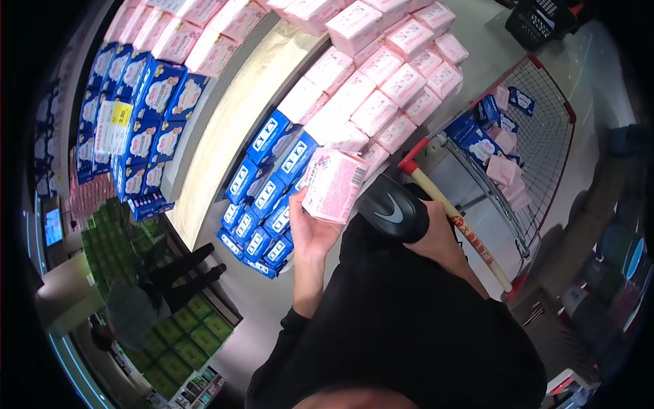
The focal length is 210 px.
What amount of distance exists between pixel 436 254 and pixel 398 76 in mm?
393

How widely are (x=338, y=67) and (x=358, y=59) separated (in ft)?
0.186

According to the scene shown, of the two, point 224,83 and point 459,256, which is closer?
point 459,256

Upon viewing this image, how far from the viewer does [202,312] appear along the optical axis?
1.896 metres

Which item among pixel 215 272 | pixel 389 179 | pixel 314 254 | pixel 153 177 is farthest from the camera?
pixel 215 272

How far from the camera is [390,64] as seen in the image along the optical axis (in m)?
0.393

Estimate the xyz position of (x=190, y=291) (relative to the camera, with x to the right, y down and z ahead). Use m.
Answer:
(-1.854, 0.967, 1.895)

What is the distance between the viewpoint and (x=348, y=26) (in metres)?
0.279

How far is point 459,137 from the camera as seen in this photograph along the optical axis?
0.512 meters

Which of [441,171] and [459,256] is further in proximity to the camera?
[441,171]

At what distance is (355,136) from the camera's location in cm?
45.7

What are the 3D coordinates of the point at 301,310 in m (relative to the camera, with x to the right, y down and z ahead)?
(-0.078, 0.186, 0.359)

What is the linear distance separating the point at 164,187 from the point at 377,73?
0.724 metres

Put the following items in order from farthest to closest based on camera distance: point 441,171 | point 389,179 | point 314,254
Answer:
point 441,171
point 314,254
point 389,179

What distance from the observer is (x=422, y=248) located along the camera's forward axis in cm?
29.1

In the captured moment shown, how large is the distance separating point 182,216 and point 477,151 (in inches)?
38.08

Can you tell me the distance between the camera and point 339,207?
31.7cm

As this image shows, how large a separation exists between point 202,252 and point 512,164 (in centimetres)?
275.3

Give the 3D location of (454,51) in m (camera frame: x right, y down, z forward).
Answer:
(0.289, -0.416, 0.364)

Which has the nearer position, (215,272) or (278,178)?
(278,178)

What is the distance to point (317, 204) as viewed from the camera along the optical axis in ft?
0.999

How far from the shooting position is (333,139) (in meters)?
0.470

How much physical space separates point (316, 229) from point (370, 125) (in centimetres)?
27.2
